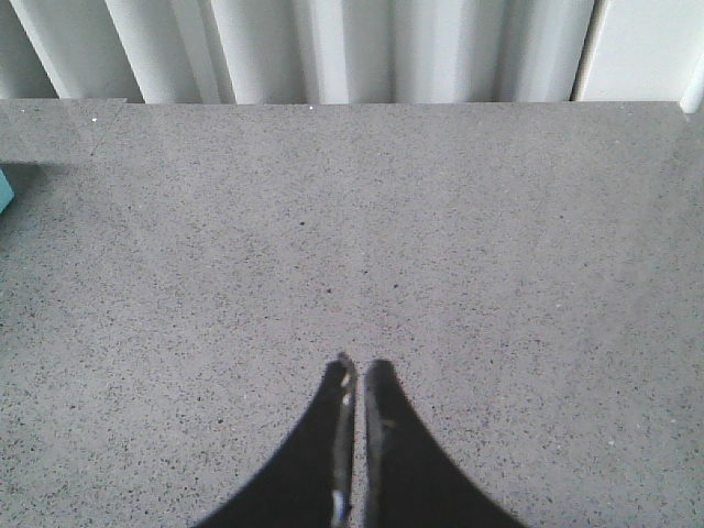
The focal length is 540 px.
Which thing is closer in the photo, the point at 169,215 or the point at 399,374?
the point at 399,374

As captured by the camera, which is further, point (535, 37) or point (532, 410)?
point (535, 37)

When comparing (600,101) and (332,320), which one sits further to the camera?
(600,101)

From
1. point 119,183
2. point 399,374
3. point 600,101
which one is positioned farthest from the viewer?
point 600,101

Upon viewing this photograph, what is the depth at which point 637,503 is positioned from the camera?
35.0cm

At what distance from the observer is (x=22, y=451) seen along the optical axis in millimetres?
398

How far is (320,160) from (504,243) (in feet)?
0.75

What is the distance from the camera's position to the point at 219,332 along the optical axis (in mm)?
460

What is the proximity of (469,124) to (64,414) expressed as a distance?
49.7 cm

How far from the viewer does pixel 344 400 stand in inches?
3.71

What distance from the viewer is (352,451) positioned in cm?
9.1

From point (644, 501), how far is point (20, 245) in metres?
0.58

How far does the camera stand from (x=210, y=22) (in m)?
0.65

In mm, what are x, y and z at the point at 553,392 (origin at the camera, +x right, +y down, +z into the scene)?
(147, 104, 404)

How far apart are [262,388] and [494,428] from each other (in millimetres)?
177

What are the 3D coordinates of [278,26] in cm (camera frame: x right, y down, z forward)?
(-9.2, -26.9, 64.7)

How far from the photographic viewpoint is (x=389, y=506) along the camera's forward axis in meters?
0.07

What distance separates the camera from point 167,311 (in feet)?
1.57

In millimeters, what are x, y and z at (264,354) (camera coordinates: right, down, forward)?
(-75, 84, 441)

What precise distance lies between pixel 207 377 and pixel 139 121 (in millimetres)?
392

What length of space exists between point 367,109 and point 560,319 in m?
0.36

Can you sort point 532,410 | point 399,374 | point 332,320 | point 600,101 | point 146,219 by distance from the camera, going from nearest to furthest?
point 532,410 < point 399,374 < point 332,320 < point 146,219 < point 600,101

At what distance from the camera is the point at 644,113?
2.033 feet
